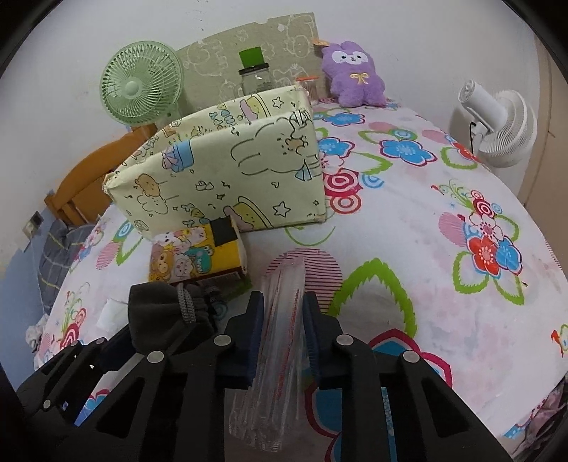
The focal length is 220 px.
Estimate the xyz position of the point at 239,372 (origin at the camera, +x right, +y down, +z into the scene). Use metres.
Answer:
(-0.015, 0.045, 0.065)

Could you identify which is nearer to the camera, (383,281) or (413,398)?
(413,398)

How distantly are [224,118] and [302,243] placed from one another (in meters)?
0.198

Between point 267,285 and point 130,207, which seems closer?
point 267,285

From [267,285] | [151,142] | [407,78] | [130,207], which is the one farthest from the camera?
[407,78]

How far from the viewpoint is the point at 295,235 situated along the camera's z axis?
18.4 centimetres

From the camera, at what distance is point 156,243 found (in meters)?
0.158

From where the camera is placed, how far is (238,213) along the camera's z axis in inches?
6.96

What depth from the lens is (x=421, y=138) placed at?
0.264 metres

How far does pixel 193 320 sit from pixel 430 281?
6.22 inches

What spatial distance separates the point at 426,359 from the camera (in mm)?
94

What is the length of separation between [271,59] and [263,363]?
66.2 centimetres

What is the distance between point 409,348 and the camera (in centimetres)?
10.3

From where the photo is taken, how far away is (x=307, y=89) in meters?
0.444

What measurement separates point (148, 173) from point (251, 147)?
0.278 ft

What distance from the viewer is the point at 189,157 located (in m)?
0.136

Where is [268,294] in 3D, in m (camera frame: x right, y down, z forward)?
(-0.009, 0.032, 0.136)
